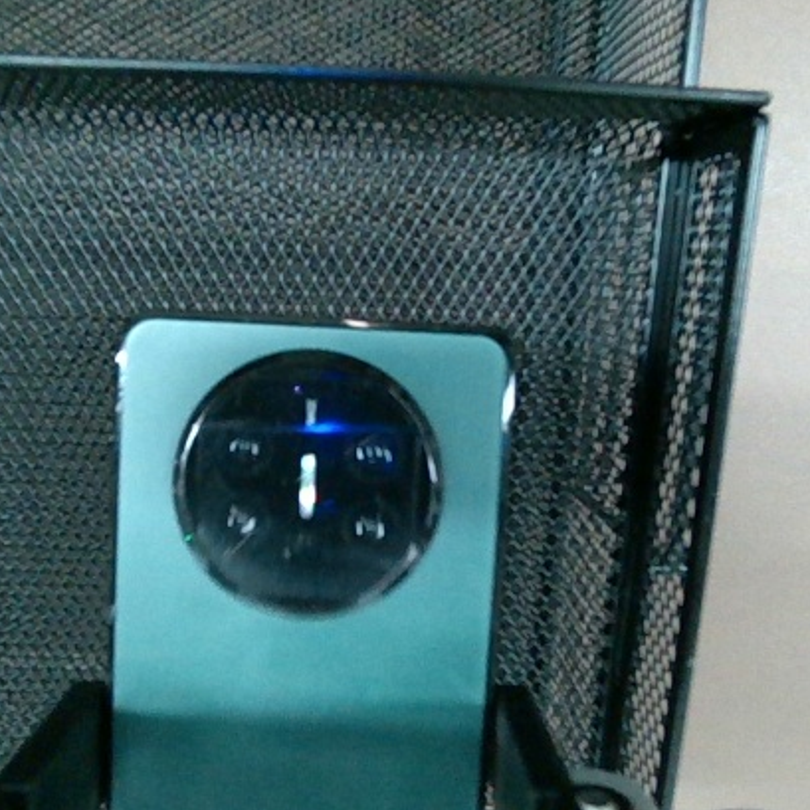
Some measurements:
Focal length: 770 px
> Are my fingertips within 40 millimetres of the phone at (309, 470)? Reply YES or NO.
NO
